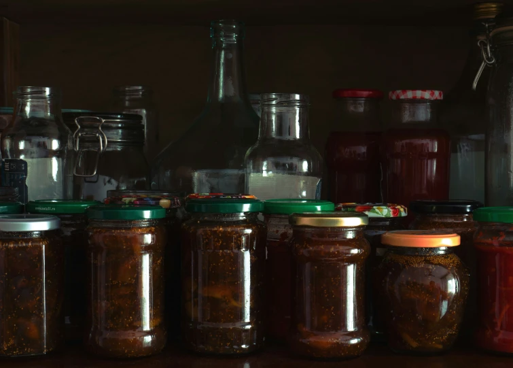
How much length does the green metal lid seen at column 126, row 212 have?
Options: 4.2 cm | 19.2 cm | 11.6 cm | 7.0 cm
7.0 cm
What's the grasp width for the jar of preserves seen at column 223, row 274?
Options: 69.9 cm | 7.3 cm | 32.9 cm | 15.5 cm
7.3 cm
From the camera, how far is the clear glass bottle seen at column 469, row 114?
Options: 211.5 cm | 386.8 cm | 63.3 cm | 115.7 cm
115.7 cm
Looking at this picture, how long is the jar of preserves seen at column 223, row 274?
Options: 9.4 cm | 14.1 cm
14.1 cm
Between the jar of preserves seen at column 223, row 274 and the clear glass bottle seen at column 469, row 114, what's the distance?
Options: 38.7 cm | 22.4 cm
38.7 cm
How far away does the jar of preserves seen at column 223, row 274 sit from the point where this was shot?
Options: 54.5 cm | 92.9 cm | 31.9 cm
92.9 cm
